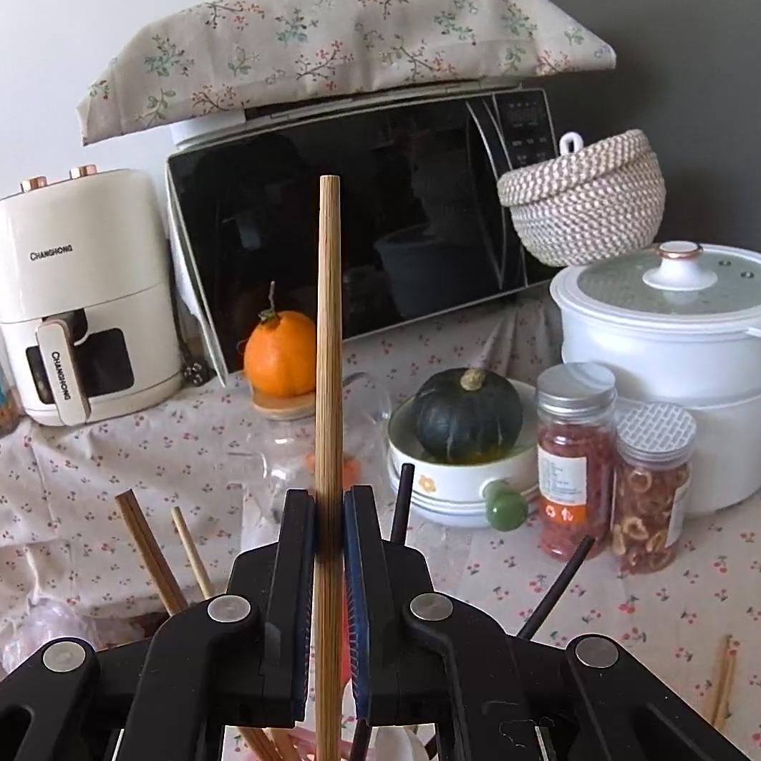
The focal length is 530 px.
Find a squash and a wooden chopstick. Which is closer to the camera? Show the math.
Squash: at (467, 413), depth: about 43.2 cm
Wooden chopstick: at (161, 574), depth: about 18.0 cm
Comparison: 18.0 < 43.2
Answer: wooden chopstick
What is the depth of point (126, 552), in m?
0.62
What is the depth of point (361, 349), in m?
0.64
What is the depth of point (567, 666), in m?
0.06
